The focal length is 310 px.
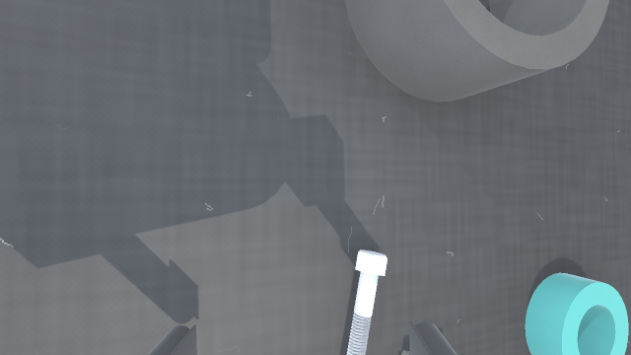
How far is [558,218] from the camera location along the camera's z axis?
186 mm

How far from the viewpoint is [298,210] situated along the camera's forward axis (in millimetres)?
132

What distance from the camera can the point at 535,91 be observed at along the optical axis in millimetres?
182

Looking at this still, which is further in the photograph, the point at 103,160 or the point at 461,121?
the point at 461,121

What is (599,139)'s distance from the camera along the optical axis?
20.1 centimetres

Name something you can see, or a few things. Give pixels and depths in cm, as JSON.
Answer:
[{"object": "bolt", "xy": [365, 298], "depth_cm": 13.1}]

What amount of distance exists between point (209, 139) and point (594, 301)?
0.210 m

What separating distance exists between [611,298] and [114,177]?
250mm

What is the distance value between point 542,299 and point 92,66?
236 mm

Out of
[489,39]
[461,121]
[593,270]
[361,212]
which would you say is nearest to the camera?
[489,39]

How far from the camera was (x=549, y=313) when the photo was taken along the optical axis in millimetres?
166

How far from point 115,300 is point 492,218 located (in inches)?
6.94

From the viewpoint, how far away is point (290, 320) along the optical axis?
13.0cm

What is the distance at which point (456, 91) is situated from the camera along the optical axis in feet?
0.459

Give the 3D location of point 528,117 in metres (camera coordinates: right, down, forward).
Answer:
(0.122, -0.034, 0.180)

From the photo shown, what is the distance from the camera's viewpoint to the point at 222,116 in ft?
0.400

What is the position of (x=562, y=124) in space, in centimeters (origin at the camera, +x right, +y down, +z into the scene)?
(14.9, -3.2, 18.9)

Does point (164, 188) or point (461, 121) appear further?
point (461, 121)
